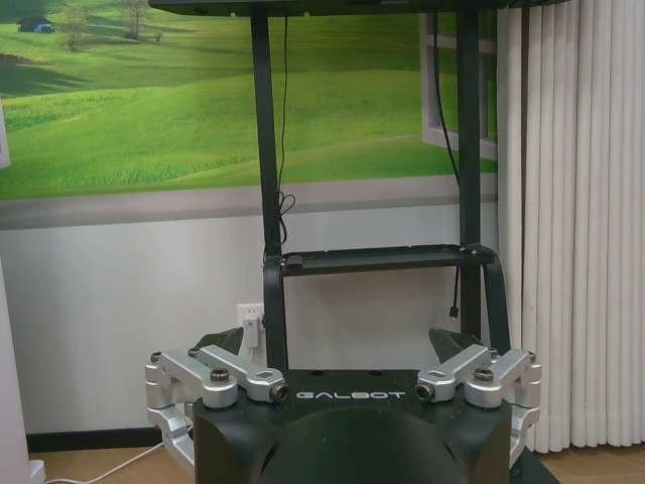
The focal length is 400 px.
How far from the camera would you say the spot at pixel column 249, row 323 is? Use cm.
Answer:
approx. 114.0cm
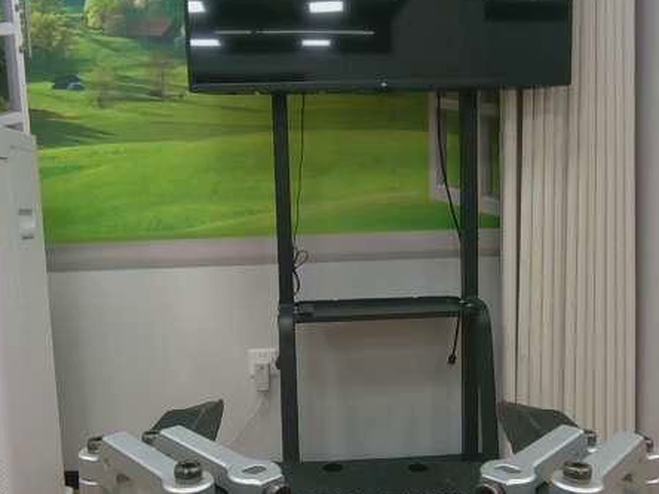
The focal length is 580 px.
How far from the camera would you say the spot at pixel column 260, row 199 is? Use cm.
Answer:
approx. 174.8cm
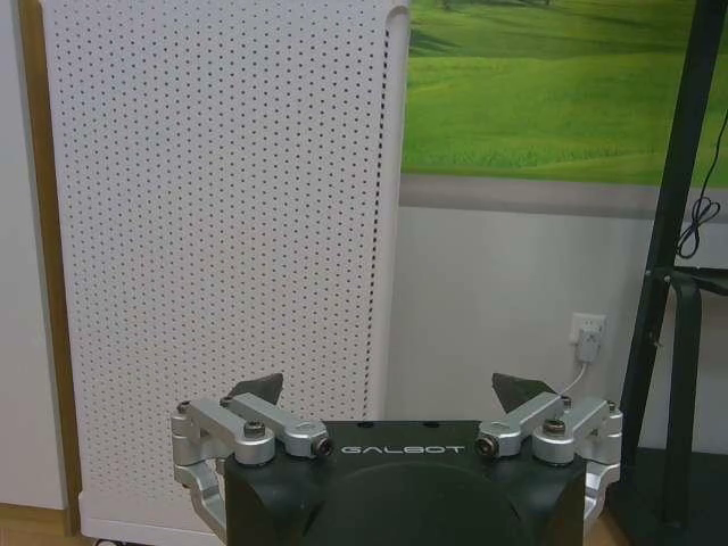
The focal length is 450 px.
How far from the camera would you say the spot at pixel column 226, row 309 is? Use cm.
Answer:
approx. 73.5cm
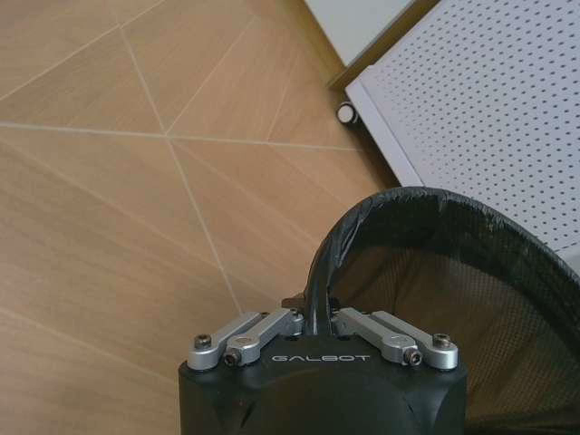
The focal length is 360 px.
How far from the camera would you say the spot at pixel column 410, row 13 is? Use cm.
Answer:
approx. 90.6cm
